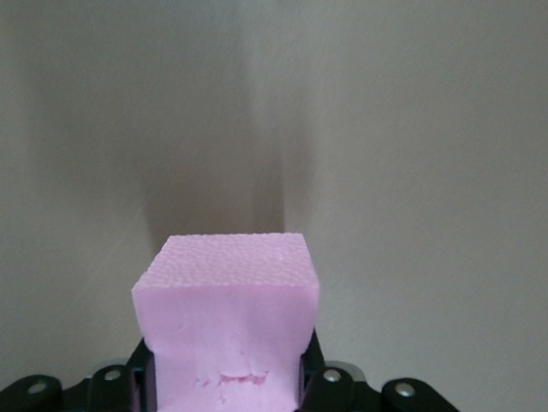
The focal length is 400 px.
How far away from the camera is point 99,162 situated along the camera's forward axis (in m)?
0.20

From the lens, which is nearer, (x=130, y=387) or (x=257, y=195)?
(x=130, y=387)

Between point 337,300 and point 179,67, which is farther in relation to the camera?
point 337,300

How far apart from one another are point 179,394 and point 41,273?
128mm

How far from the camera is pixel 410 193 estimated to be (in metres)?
0.21

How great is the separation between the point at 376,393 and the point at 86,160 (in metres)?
0.17

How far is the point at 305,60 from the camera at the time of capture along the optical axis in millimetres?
201

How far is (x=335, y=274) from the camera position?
21.9 cm

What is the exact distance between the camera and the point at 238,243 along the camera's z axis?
0.16 metres

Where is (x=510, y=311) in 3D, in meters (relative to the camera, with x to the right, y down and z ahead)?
(0.134, 0.060, 0.229)

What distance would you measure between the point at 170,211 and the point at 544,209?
203 mm

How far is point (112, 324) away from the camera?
0.706ft

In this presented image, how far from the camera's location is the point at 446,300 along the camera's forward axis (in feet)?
0.74

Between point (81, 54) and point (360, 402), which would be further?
point (81, 54)

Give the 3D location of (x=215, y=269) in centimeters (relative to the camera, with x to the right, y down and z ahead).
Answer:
(-1.9, 2.1, 13.0)

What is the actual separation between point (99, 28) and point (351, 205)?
0.16 metres

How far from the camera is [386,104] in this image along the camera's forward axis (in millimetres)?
207

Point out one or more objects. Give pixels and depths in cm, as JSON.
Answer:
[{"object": "pink block", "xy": [225, 304], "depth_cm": 12.0}]
